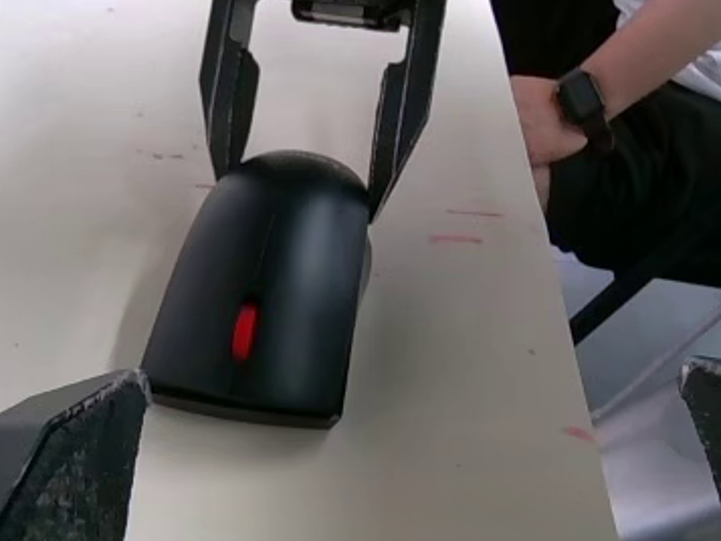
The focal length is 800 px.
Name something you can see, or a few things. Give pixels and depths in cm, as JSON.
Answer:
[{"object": "red wheel", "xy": [239, 334], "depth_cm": 21.8}, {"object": "seated person", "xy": [703, 11], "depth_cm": 76.3}]

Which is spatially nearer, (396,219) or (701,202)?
(396,219)

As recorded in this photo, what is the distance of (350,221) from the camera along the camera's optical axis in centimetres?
25.7

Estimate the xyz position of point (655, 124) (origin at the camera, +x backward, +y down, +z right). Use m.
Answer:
(-0.879, -0.160, 0.326)

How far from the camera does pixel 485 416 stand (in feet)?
0.740

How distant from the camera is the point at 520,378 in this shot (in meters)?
0.239

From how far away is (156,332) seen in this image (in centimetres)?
23.0

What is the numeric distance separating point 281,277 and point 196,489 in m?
0.065

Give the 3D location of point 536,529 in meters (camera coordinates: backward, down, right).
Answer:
(-0.196, 0.066, 0.045)

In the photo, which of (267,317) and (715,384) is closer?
(715,384)

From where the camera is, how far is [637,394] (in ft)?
1.586

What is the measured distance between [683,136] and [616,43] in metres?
0.153

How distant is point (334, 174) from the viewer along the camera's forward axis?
26.5 centimetres

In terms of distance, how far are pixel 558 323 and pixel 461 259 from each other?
44 mm

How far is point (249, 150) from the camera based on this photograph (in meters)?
0.337

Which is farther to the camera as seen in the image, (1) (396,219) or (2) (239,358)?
(1) (396,219)

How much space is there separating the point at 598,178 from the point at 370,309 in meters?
0.686

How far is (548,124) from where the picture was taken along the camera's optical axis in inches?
32.64
